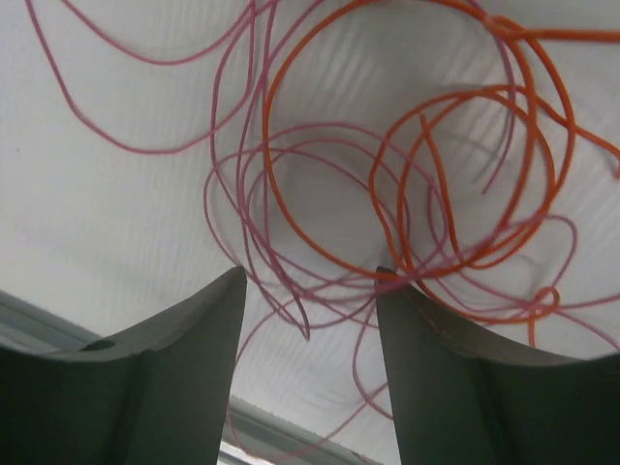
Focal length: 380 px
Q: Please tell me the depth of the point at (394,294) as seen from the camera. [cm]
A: 11.9 centimetres
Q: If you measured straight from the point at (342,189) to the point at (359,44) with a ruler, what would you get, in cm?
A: 5.1 centimetres
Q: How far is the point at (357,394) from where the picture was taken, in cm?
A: 19.1 centimetres
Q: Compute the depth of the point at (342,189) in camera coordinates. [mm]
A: 148 millimetres
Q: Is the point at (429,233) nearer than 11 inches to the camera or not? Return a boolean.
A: True
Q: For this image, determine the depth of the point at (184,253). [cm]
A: 17.4 centimetres
